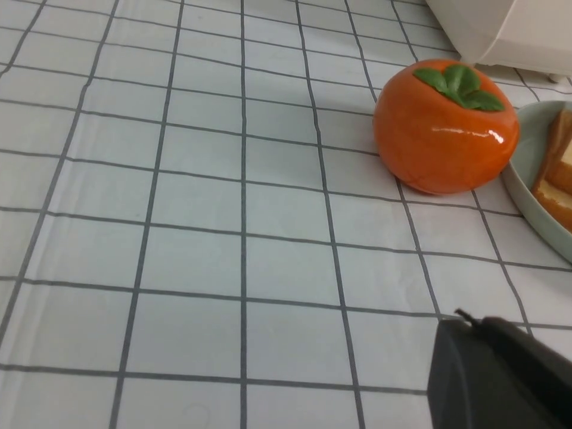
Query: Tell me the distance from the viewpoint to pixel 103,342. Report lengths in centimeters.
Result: ~20 centimeters.
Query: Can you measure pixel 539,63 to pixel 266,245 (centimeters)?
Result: ~28 centimeters.
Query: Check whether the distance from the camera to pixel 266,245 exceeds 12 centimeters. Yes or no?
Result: Yes.
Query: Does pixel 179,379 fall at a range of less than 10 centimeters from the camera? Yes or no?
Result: No.
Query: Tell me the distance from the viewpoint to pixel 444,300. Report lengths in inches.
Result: ~10 inches.
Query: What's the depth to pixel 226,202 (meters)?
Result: ~0.27 meters.
